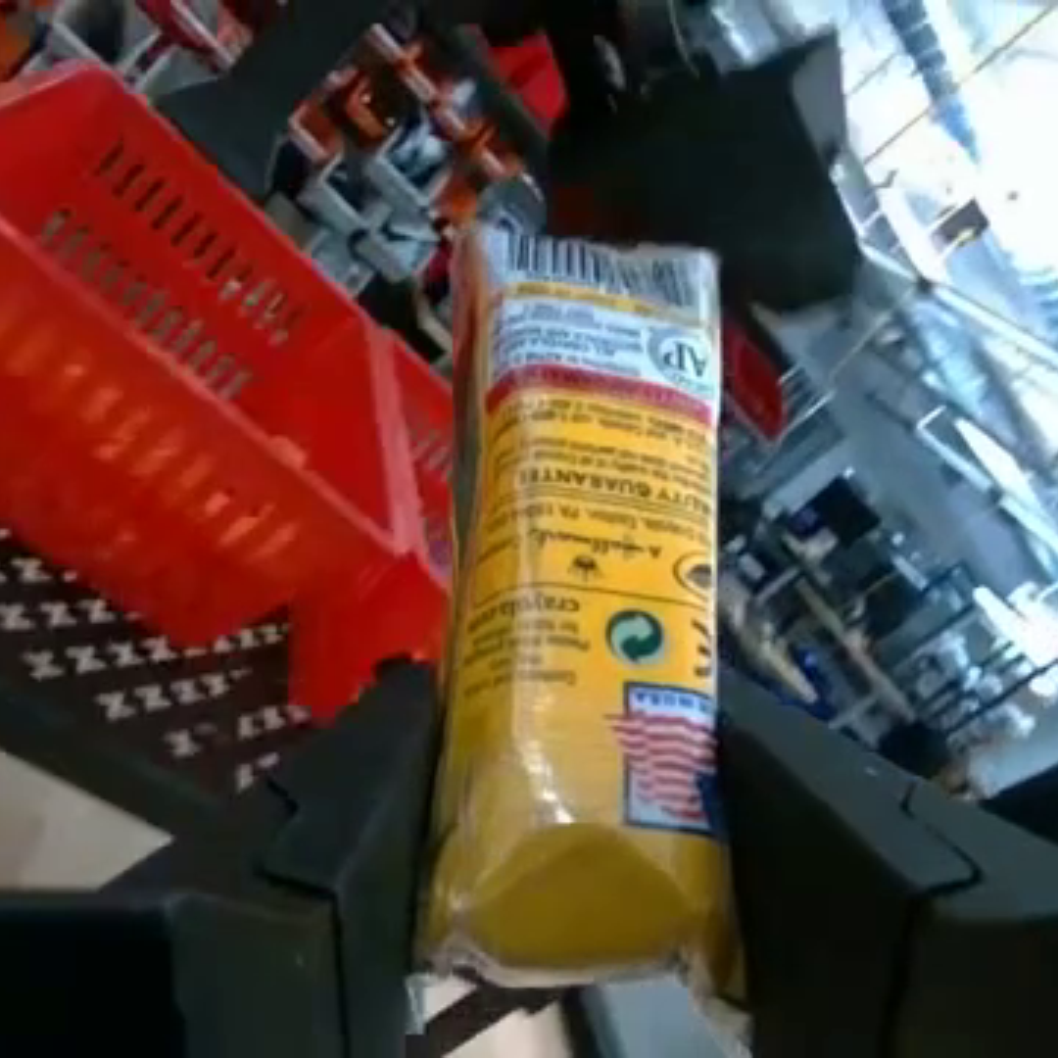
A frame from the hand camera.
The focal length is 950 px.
- Please estimate the real-world length of the yellow crayon pack located at [580, 868], taking its longest visible dimension. [meters]
- 0.077 metres.
- Estimate the yellow crayon pack located at [580, 868]'s real width, not how big it looks in the image. [meters]
- 0.027 metres.
